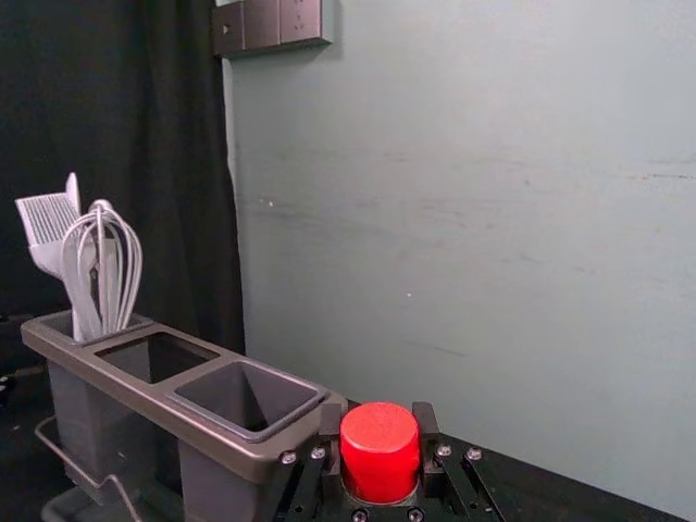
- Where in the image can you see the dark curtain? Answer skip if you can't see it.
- (119,109)
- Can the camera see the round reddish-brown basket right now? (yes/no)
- No.
